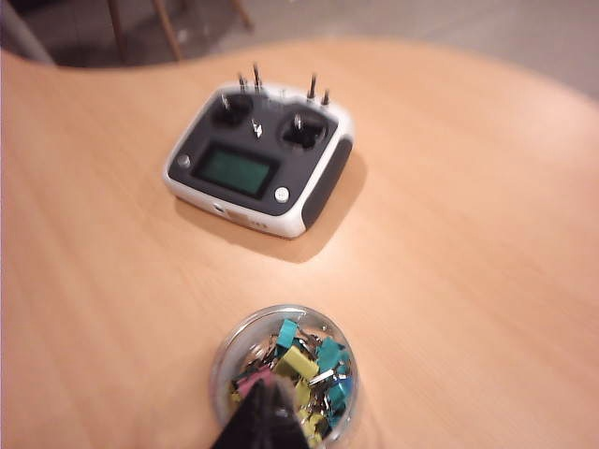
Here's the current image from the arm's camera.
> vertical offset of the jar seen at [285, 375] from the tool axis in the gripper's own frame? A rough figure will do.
7 in down
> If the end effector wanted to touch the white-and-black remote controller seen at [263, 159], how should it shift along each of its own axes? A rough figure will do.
1 in left / 3 in down / 12 in forward
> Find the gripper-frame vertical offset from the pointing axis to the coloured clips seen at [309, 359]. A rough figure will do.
6 in down
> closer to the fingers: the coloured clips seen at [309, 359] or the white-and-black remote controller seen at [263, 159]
The coloured clips
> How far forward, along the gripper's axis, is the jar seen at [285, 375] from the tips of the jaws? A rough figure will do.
About 6 in
